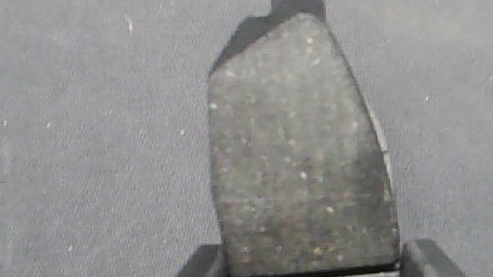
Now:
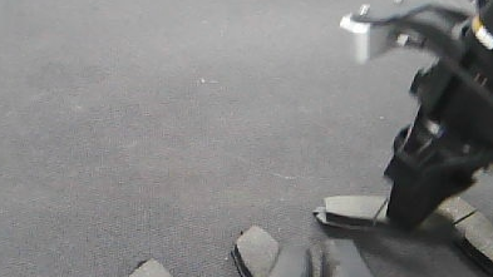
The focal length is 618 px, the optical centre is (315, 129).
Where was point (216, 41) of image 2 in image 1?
out of view
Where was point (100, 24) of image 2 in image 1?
out of view
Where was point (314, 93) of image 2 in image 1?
out of view
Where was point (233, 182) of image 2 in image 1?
[447, 9]
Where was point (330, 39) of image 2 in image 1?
out of view
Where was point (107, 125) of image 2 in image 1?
out of view
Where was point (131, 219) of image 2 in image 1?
[329, 28]
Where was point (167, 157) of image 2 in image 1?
out of view
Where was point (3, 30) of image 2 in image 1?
out of view
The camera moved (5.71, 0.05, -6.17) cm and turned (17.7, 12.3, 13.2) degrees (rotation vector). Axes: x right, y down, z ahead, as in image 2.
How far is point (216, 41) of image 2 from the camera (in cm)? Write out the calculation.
Match in image 1: out of view, so can't triangulate
Depth ≈ 67.5 cm
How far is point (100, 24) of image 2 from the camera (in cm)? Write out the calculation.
Match in image 1: out of view, so can't triangulate
Depth ≈ 66.5 cm
